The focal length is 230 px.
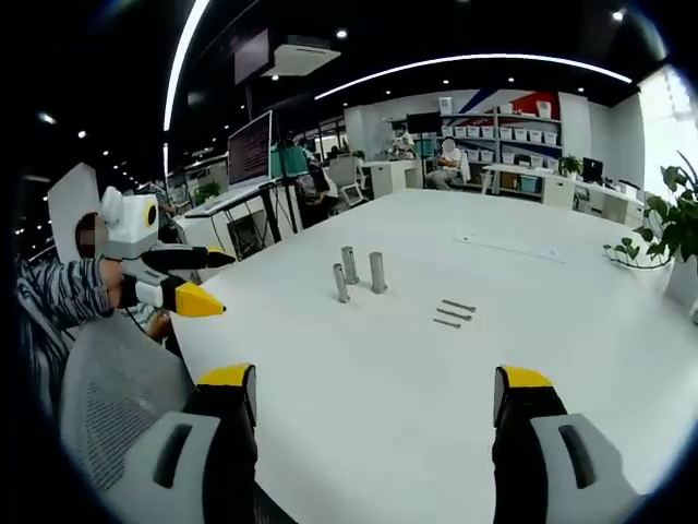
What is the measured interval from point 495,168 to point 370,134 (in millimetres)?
3869

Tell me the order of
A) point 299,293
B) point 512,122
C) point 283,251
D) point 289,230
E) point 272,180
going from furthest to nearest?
point 512,122 → point 289,230 → point 272,180 → point 283,251 → point 299,293

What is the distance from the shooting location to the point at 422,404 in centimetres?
19.1

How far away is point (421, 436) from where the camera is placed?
0.161 metres

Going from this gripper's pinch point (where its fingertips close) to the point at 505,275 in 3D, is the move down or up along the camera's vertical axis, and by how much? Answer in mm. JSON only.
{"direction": "up", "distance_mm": 47}

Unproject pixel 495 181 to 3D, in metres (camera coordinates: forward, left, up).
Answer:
(3.864, -2.665, 1.714)

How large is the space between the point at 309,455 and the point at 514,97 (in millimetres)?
6244

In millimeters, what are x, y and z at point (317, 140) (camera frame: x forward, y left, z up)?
(5490, 1204, 3419)

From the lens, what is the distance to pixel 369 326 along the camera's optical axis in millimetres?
303

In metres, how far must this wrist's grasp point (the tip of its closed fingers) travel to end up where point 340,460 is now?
0.109

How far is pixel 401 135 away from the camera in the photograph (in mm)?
4514

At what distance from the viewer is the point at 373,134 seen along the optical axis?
5339 millimetres

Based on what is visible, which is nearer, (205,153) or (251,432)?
(251,432)

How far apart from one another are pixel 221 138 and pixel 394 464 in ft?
21.369

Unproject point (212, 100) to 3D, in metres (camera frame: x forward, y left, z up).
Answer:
(2.777, 2.823, 3.119)

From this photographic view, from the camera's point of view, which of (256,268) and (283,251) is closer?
(256,268)

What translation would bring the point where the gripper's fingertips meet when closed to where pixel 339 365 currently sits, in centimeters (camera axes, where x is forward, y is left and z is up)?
(12.4, 3.0, -5.1)

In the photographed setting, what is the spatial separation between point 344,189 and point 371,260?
2233 millimetres

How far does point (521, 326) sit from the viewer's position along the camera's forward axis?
9.80 inches

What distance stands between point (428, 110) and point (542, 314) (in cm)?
595.4

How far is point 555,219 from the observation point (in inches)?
23.39

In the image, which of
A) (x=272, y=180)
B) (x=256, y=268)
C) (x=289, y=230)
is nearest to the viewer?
(x=256, y=268)

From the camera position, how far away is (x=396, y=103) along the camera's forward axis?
477.1 cm

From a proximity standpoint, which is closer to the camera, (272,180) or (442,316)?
(442,316)

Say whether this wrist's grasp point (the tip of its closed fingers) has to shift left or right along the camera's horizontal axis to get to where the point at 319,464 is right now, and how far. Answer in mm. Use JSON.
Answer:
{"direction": "left", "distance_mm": 42}

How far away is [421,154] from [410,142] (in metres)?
0.942

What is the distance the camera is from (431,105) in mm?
4482
